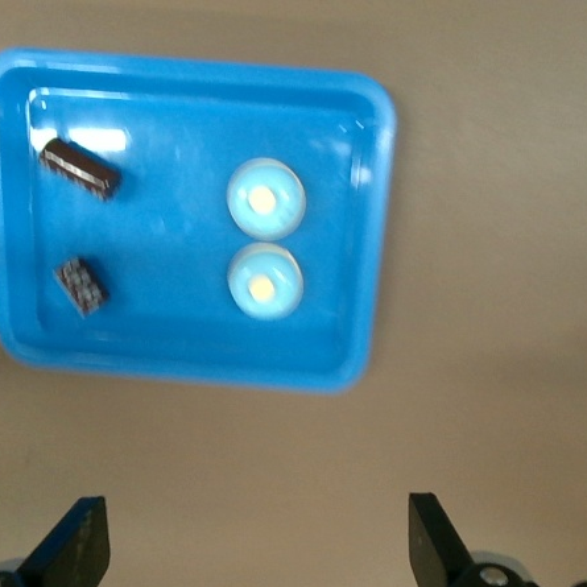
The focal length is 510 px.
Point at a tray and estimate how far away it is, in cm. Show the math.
Location: (176, 124)
Edges: (167, 377), (191, 60)
Apparent size = sqrt((191 - 167)^2 + (377 - 60)^2) = 318 px
Physical size ≈ 26.5 cm
Distance = focal length * physical size / apparent size = 510 * 26.5 / 318 = 42.5 cm
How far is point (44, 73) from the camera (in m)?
0.404
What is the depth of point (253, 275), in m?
0.425
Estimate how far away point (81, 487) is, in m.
0.530
